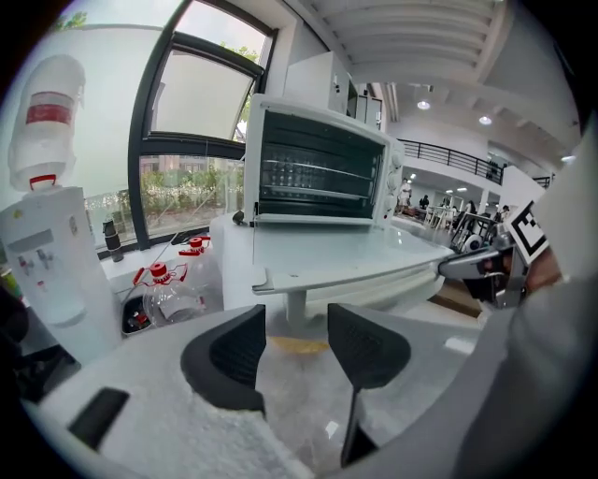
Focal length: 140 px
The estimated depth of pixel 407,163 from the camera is 4.760m.
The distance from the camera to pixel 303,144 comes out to 0.289m.
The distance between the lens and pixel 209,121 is 0.833m.
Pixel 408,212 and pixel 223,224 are 6.690m apart.
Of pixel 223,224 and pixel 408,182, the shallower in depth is pixel 223,224.
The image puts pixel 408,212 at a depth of 4.964m.
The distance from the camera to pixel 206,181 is 1.004m.
